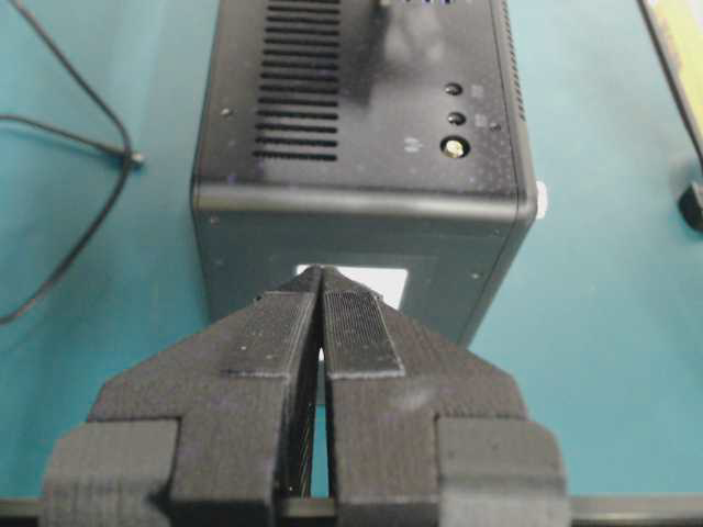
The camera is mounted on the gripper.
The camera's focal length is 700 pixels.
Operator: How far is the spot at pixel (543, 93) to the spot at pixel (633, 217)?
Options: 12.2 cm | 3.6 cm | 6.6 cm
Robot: 12.2 cm
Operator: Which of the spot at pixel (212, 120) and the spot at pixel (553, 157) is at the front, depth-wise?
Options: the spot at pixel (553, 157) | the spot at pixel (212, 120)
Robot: the spot at pixel (212, 120)
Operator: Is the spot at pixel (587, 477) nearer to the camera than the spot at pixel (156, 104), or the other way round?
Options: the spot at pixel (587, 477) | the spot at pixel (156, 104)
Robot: the spot at pixel (587, 477)
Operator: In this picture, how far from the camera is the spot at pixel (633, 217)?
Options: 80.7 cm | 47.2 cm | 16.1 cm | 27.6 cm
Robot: 47.2 cm
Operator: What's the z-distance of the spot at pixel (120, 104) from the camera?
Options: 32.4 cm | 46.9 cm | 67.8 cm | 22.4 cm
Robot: 46.9 cm
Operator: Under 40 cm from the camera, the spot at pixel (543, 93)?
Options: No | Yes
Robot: No
